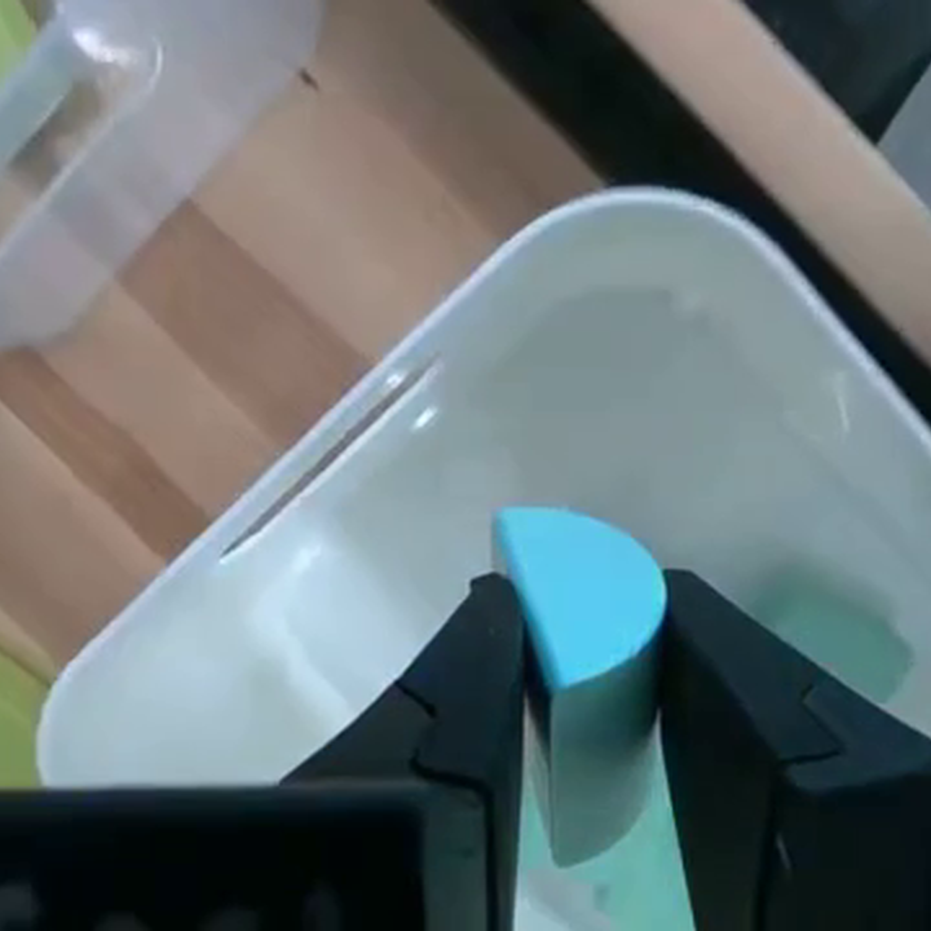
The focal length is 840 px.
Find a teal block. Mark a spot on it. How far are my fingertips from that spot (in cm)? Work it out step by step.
Where the fingertips would meet: at (584, 608), depth ≈ 10.9 cm
Teal block: at (580, 601), depth ≈ 9.4 cm
Forward = object depth − fingertip depth = 9.4 − 10.9 = -1.5 cm
Right of the fingertips ≈ -0.2 cm
Down from the fingertips ≈ -0.3 cm
Distance = √(forward² + right² + down²) = √((-1.5)² + (-0.2)² + (-0.3)²) = 1.5 cm
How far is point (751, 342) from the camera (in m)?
0.18
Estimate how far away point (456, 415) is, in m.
0.20
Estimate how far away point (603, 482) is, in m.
0.20
